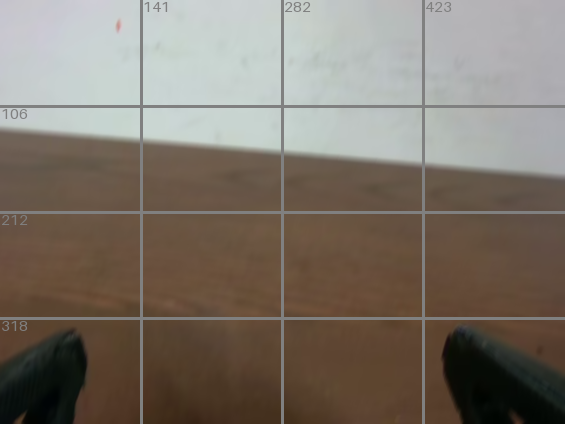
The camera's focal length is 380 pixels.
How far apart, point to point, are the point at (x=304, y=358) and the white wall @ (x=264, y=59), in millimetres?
415 mm

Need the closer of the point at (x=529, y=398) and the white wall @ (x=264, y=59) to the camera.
The point at (x=529, y=398)

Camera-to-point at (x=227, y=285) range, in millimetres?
349 mm

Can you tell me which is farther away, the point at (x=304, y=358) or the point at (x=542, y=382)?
The point at (x=304, y=358)

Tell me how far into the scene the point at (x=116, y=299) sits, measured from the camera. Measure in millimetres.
318 mm

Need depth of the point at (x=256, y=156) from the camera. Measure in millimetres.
593 mm

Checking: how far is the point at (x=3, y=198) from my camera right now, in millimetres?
423 mm

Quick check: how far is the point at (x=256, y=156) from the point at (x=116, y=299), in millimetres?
334 mm

